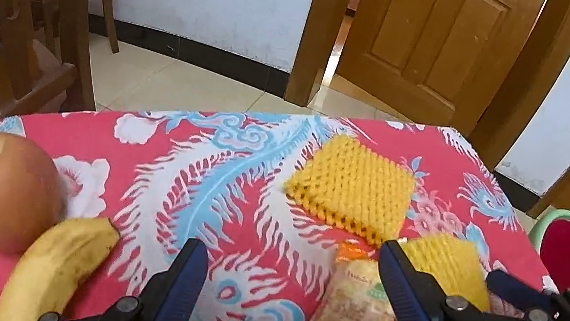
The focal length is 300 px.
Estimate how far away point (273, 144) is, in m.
0.244
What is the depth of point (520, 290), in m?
0.143
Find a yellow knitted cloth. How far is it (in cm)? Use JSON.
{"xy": [355, 189], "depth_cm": 20.4}
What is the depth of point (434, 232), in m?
0.218
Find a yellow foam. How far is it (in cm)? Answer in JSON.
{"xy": [442, 255], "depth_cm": 15.6}
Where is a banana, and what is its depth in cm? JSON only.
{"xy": [62, 257], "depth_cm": 10.6}
